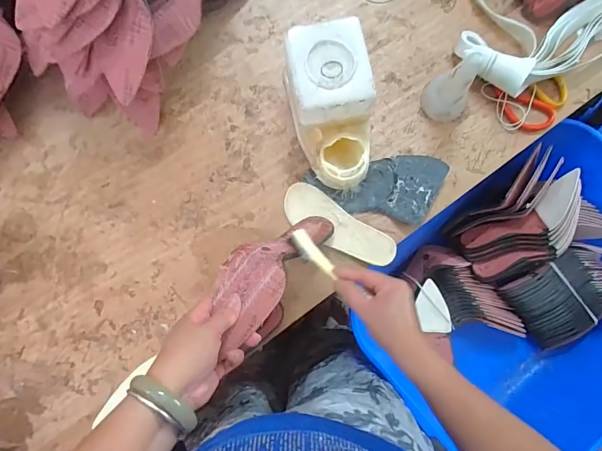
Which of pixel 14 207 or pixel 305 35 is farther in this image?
pixel 14 207

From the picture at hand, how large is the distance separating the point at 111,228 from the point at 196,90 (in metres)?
0.246

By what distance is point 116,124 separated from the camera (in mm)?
628

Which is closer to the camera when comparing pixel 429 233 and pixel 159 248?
pixel 159 248

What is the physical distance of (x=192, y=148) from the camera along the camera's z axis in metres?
0.622

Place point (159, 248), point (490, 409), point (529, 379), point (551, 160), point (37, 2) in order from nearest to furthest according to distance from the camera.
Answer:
point (490, 409), point (37, 2), point (159, 248), point (551, 160), point (529, 379)

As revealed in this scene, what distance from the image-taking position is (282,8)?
2.096ft

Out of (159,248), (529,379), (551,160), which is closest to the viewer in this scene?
(159,248)

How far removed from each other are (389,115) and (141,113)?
1.240ft

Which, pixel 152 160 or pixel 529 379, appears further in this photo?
pixel 529 379

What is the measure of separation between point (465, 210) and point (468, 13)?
37.4cm

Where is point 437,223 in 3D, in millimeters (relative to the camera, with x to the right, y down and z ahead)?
(283, -5, 803)

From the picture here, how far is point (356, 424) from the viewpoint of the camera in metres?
0.477

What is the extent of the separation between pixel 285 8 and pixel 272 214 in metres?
0.330

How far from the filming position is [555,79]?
0.607 meters

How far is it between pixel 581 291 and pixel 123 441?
0.829m

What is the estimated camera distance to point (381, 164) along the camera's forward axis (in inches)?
23.57

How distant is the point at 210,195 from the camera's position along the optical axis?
61.9 centimetres

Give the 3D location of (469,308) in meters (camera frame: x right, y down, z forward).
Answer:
(0.339, 0.166, 0.772)

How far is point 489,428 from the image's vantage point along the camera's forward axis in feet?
1.157

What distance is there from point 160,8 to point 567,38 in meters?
0.618

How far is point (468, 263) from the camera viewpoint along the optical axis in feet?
2.507

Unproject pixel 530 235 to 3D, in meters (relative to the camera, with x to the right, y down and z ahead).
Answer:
(0.449, 0.020, 0.740)
